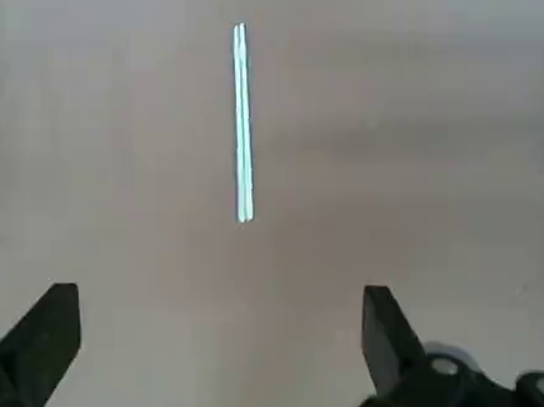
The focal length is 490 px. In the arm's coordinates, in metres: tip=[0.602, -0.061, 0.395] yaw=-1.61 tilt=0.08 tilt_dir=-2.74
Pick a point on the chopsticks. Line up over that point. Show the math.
Chopsticks: pixel (241, 122)
Spot straight below the gripper: (236, 109)
Gap right in the image: about 0.007 m
Gap up in the image: about -0.016 m
Image right, in the arm's axes = (cos(yaw), sin(yaw)) = (cos(-1.61), sin(-1.61)) = (-0.039, -0.999)
Image up, in the arm's axes = (-sin(yaw), cos(yaw)) = (0.999, -0.039)
Move = gap right * image right + gap up * image up = 0.007 * (-0.039, -0.999) + (-0.016) * (0.999, -0.039) = (-0.016, -0.006) m
Goal = tip + move = (0.602, -0.061) + (-0.016, -0.006) = (0.586, -0.067) m
Distance to move = sqrt((-0.016)^2 + (-0.006)^2) = 0.017 m
Lined up before moving (within 0.02 m)? 0.017 < 0.02, so yes
